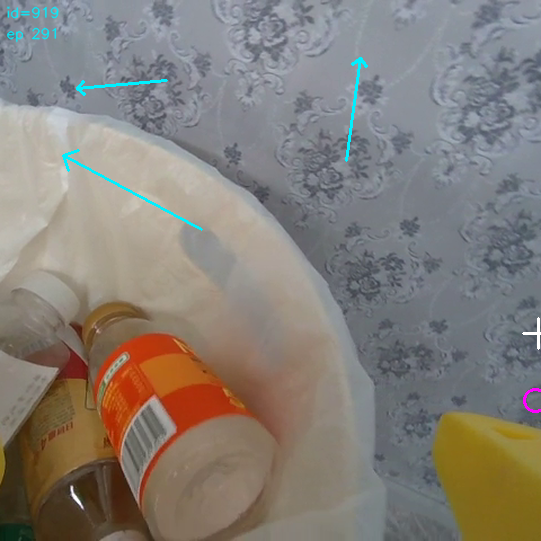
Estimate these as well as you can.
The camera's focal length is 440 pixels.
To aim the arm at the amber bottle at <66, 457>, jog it 7.3 cm to the left and 10.3 cm down.
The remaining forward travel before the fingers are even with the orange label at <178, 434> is 5.1 cm.
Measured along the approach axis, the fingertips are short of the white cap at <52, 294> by 17.7 cm.
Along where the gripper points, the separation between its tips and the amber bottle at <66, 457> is 8.7 cm.
